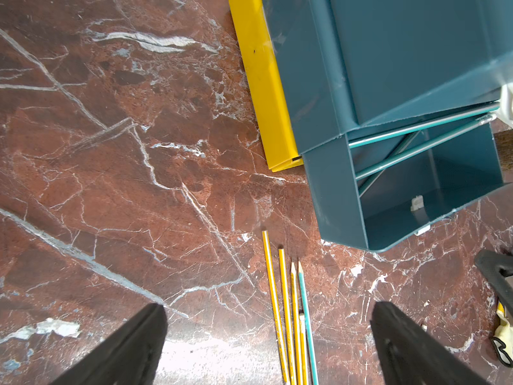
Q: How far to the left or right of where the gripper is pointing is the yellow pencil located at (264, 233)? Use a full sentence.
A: Centering the tool tip on the yellow pencil located at (264, 233) calls for a sideways translation of 5mm left.
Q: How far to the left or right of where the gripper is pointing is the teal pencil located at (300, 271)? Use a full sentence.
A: With respect to the gripper tips, the lateral displacement of the teal pencil located at (300, 271) is 42mm right.
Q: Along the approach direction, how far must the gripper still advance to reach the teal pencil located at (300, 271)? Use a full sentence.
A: The axial distance from the jaws to the teal pencil located at (300, 271) is 142mm.
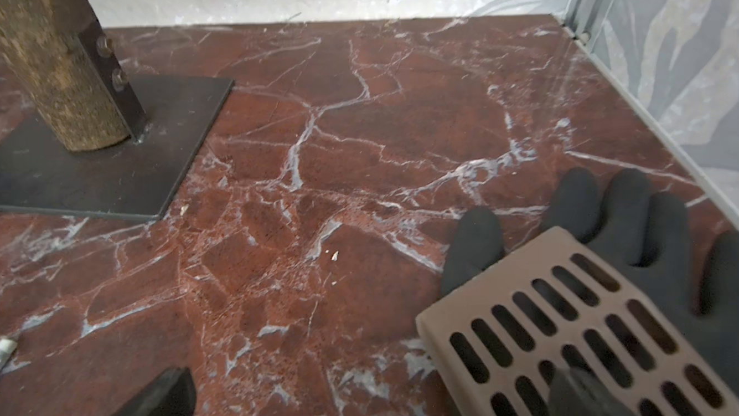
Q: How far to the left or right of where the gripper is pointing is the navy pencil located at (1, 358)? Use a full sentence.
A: Centering the tool tip on the navy pencil located at (1, 358) calls for a sideways translation of 176mm left.
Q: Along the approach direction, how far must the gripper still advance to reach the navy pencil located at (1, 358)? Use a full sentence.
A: The axial distance from the jaws to the navy pencil located at (1, 358) is 56mm.
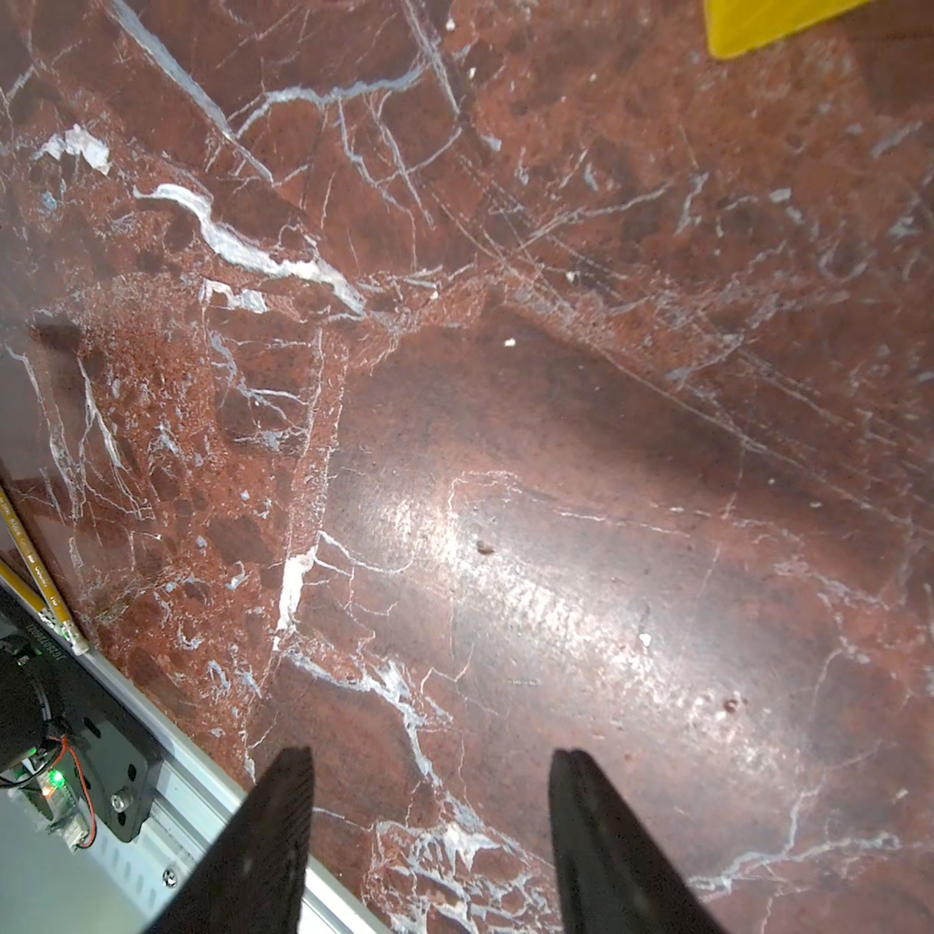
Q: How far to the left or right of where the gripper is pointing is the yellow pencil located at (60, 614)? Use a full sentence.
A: Centering the tool tip on the yellow pencil located at (60, 614) calls for a sideways translation of 215mm left.
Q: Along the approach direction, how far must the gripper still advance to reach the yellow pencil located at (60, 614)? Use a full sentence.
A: The axial distance from the jaws to the yellow pencil located at (60, 614) is 171mm.
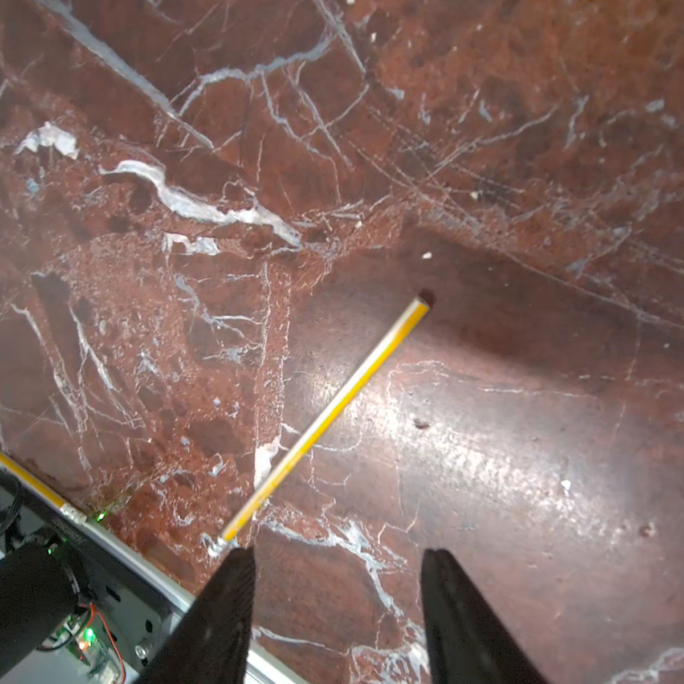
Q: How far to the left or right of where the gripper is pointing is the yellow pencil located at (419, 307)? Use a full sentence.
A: Centering the tool tip on the yellow pencil located at (419, 307) calls for a sideways translation of 32mm right.
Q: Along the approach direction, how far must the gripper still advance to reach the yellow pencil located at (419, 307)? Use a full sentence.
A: The axial distance from the jaws to the yellow pencil located at (419, 307) is 84mm.
